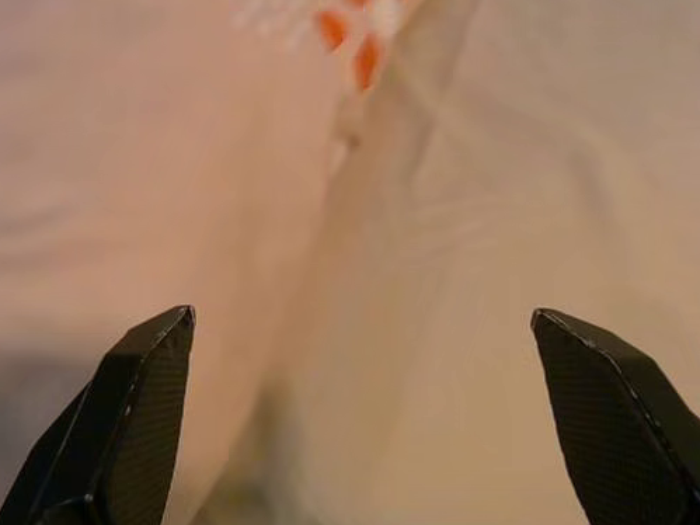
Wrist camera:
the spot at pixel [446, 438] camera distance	0.271 meters
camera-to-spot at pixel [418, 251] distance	0.337 meters
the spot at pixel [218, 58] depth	0.248 meters
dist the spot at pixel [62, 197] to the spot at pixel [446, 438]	0.195 meters
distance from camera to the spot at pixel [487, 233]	0.348 meters
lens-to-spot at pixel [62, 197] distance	0.194 meters
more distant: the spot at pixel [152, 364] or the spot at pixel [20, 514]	the spot at pixel [152, 364]
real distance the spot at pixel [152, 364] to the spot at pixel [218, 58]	0.195 meters
